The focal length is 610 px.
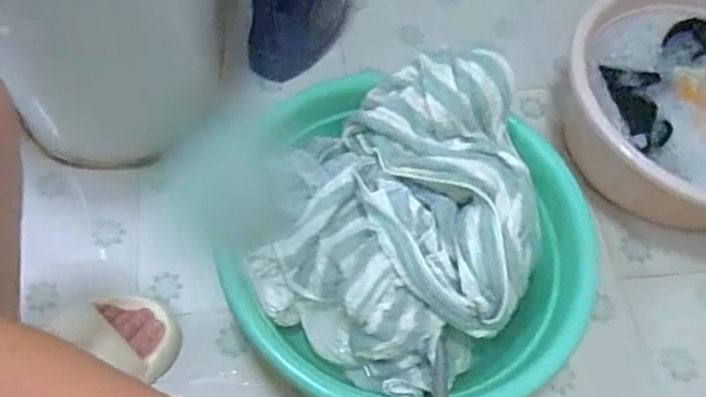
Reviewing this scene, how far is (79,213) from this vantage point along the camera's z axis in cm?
74.1

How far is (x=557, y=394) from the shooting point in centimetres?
72.5

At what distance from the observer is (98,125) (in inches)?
32.26

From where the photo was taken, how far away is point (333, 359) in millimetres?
655

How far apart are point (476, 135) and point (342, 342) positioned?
0.267m

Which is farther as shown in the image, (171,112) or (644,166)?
(171,112)

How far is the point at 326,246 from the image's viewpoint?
64.3cm

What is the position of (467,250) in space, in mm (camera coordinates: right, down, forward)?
(111, 51, 612)

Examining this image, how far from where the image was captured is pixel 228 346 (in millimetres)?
700

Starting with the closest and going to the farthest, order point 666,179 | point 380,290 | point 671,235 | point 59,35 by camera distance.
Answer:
point 380,290 < point 59,35 < point 666,179 < point 671,235

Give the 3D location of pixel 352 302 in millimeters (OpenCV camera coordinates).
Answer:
(-2, 101, 595)

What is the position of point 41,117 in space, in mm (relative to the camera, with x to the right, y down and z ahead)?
(-413, -108, 773)

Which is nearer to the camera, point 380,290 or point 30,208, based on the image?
point 380,290

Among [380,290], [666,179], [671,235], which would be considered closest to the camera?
[380,290]

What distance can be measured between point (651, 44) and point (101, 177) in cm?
75.4

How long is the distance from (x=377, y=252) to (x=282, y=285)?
11.3 centimetres

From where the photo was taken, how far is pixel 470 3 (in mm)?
1004

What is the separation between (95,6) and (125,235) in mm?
274

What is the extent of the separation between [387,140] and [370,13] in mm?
448

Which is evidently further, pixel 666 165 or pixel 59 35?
pixel 666 165

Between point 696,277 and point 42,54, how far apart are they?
0.855 m

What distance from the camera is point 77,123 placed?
2.630 feet

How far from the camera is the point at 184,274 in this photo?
0.722m
